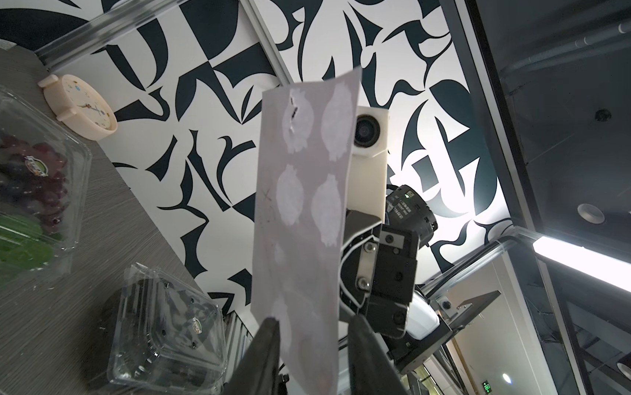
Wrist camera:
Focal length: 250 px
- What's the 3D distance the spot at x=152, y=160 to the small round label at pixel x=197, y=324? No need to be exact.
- about 42 centimetres
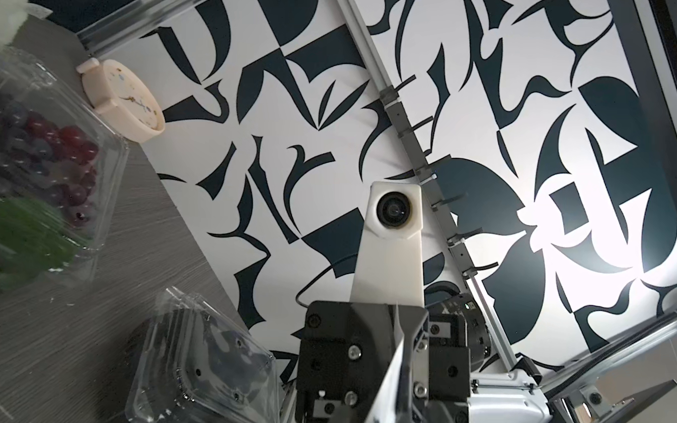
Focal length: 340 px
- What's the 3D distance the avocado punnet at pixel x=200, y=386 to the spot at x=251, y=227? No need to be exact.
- about 40 centimetres
